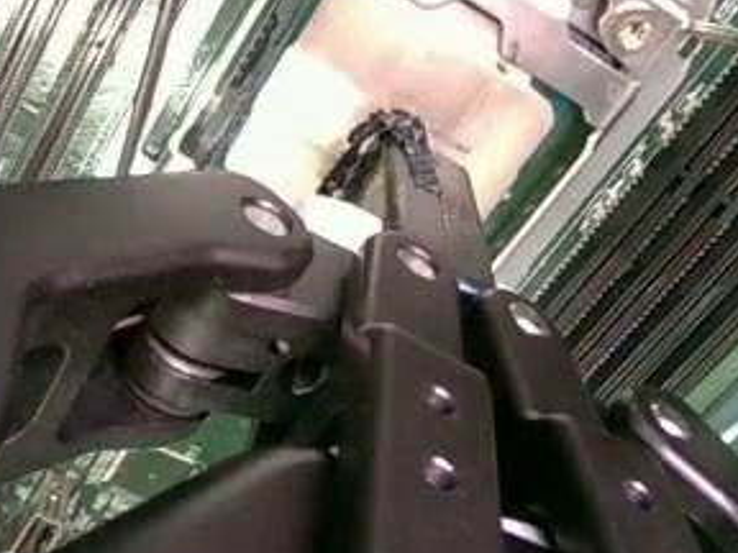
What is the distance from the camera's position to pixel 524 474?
10.7 cm

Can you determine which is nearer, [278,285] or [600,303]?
[278,285]

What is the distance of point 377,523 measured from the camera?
0.250 ft

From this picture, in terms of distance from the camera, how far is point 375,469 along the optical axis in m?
0.082

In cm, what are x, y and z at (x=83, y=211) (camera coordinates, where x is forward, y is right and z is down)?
(10.0, -2.8, -0.7)

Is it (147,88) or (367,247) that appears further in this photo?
(147,88)

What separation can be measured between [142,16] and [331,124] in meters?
0.034

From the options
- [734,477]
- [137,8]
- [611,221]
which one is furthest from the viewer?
[611,221]

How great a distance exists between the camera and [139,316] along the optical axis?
11.3cm

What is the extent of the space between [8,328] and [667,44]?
12.0 centimetres

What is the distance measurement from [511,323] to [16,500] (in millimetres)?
130

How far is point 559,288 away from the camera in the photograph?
0.620ft

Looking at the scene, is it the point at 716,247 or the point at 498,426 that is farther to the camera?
the point at 716,247

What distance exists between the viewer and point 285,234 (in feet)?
0.386

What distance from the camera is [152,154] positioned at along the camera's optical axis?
6.71 inches

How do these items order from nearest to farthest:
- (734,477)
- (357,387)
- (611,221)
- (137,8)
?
(357,387), (734,477), (137,8), (611,221)

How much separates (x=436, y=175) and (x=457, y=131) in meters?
0.012

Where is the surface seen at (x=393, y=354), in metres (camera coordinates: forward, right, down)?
(0.100, 0.002, 0.008)

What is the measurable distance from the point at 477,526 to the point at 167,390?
4.5cm

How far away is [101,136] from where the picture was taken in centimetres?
16.9

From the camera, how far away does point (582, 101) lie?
0.541ft

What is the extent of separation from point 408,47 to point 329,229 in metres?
0.038

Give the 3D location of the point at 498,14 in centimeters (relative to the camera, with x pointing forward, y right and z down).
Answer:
(15.7, 2.0, -4.0)
